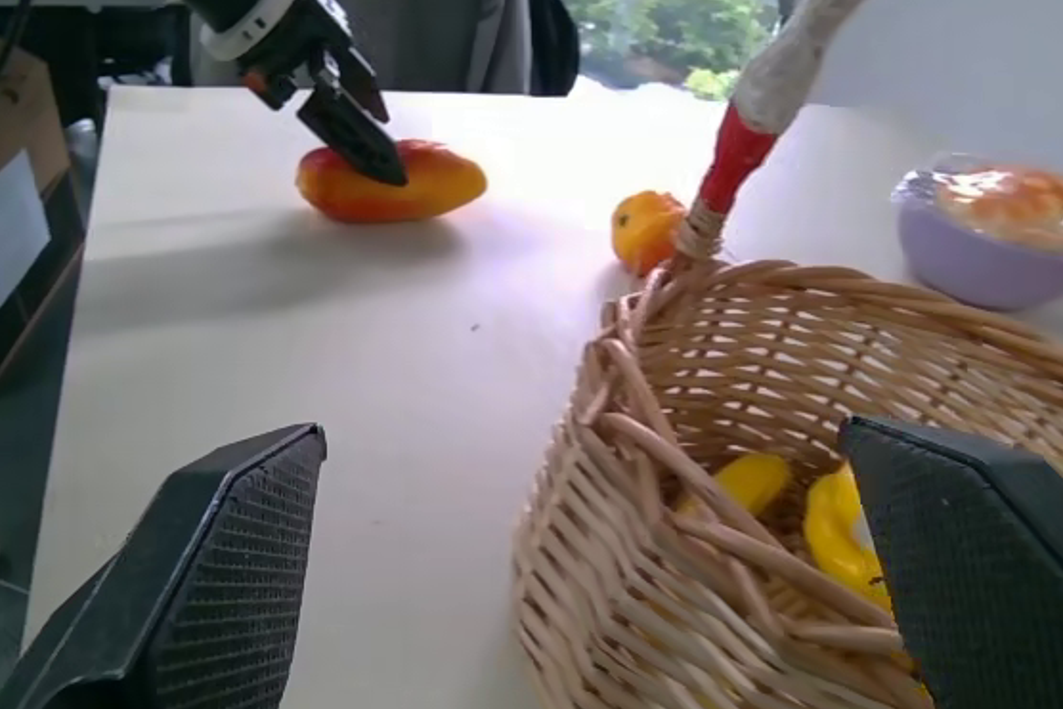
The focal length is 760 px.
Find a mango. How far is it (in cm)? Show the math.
Location: (444, 182)
Edge pixels: (299, 188), (484, 175)
Size in pixels = √((484 − 299)² + (188 − 175)²) = 185 px
Physical size ≈ 11.3 cm
Depth = focal length × physical size / size in pixels = 760 × 11.3 / 185 = 46.4 cm
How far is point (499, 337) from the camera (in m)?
0.391
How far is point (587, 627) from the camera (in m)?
0.184
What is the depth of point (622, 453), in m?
0.178
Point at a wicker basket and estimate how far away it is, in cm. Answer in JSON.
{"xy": [729, 700], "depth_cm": 15.8}
